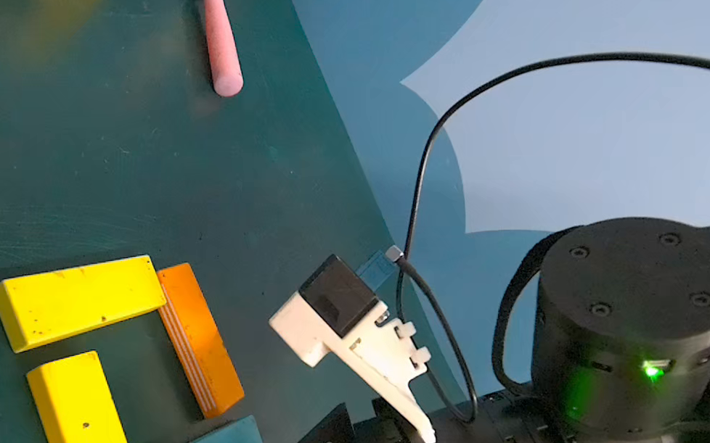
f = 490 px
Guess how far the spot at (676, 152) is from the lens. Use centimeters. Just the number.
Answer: 61.8
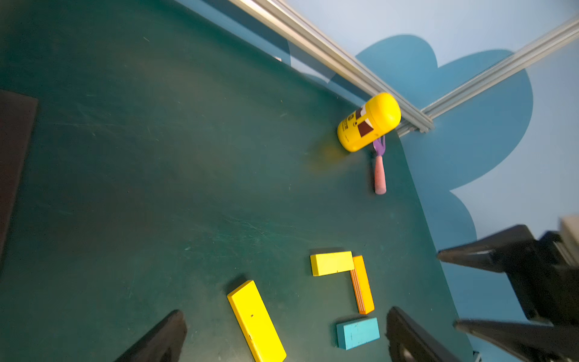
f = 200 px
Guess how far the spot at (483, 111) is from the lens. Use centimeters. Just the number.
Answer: 55.7
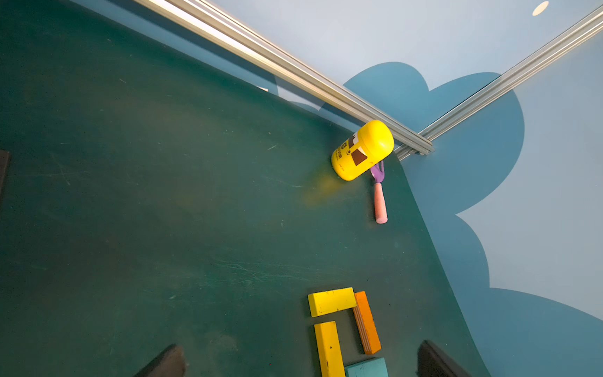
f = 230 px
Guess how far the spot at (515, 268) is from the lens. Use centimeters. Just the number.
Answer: 57.1
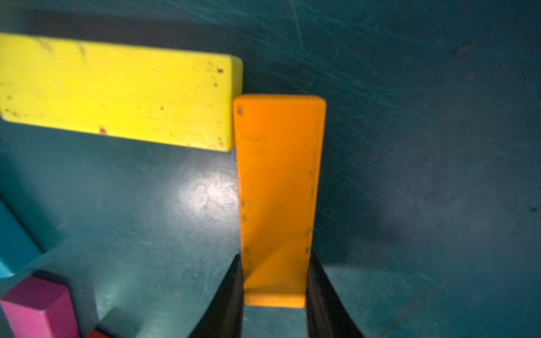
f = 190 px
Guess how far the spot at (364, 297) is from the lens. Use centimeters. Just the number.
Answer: 10.0
